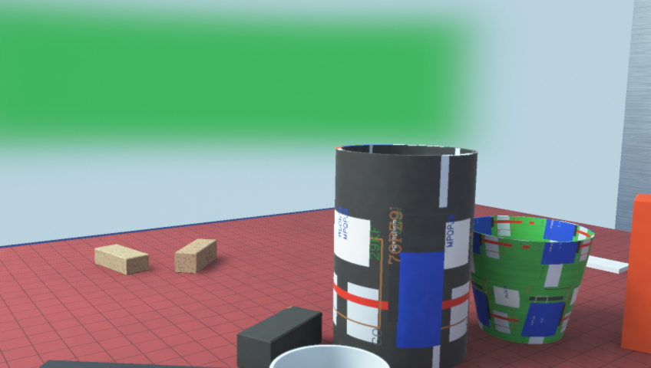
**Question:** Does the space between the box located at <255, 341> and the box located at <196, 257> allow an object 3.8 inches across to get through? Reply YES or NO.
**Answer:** YES

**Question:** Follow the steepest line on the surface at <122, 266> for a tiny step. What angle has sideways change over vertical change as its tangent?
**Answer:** 0 deg

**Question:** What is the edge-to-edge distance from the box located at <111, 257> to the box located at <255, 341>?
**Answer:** 7.9 inches

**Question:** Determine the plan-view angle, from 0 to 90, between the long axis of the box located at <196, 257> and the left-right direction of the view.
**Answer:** 81 deg

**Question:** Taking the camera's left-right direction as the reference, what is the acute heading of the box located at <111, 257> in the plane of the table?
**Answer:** 41 deg

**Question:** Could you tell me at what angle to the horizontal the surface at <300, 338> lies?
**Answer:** 90 deg

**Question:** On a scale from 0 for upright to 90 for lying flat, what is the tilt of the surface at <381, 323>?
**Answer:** 0 deg

